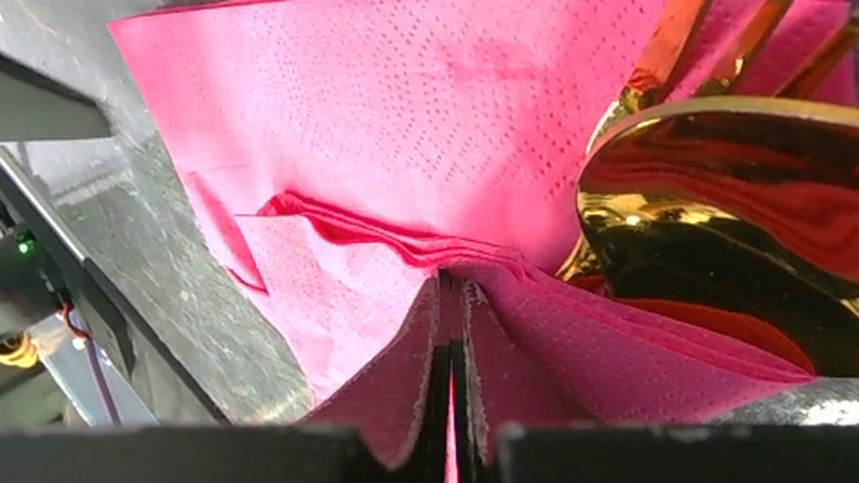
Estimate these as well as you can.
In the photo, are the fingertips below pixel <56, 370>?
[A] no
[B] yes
A
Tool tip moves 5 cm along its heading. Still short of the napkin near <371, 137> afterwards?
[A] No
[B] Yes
A
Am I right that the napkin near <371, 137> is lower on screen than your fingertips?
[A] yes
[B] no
B
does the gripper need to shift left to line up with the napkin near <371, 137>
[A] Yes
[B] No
A
